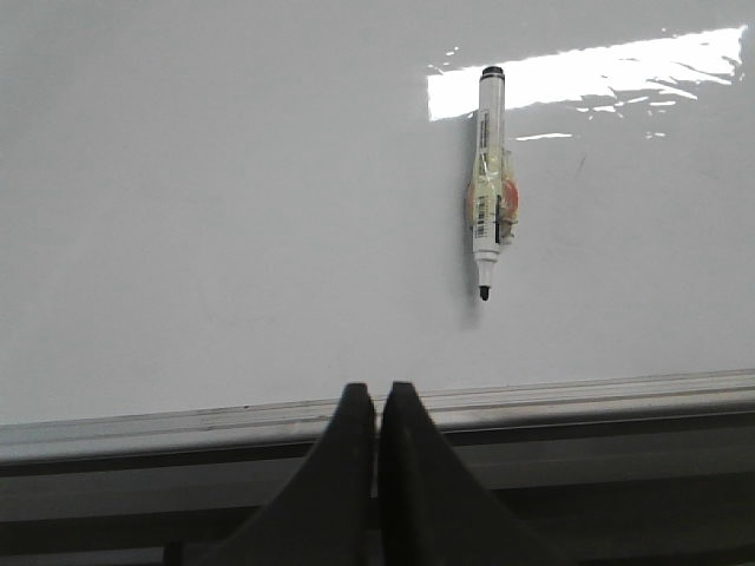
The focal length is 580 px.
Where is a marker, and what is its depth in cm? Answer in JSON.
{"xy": [493, 201], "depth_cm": 31.9}
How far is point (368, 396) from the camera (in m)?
0.105
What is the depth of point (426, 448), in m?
0.087
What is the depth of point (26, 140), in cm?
36.7
